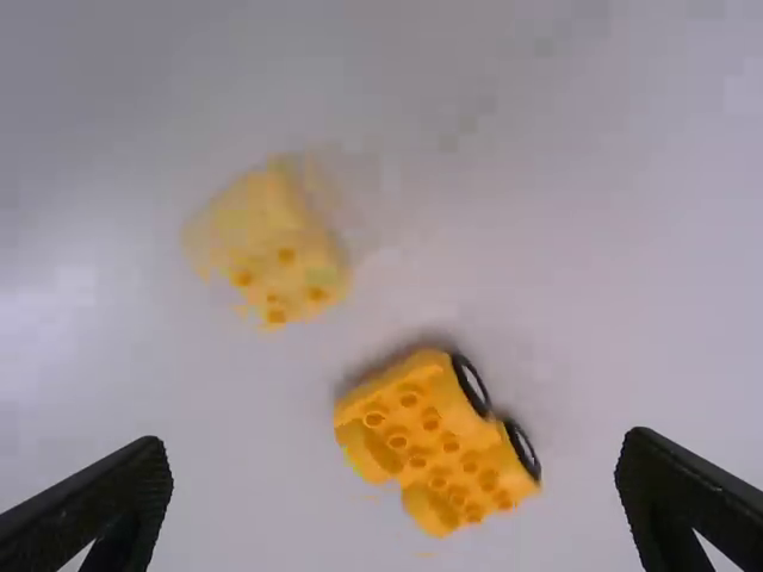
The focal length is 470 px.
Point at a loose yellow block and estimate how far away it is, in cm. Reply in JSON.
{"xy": [274, 246], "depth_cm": 15.2}
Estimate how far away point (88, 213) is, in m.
0.158
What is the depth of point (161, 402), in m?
0.202
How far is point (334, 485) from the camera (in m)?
0.234
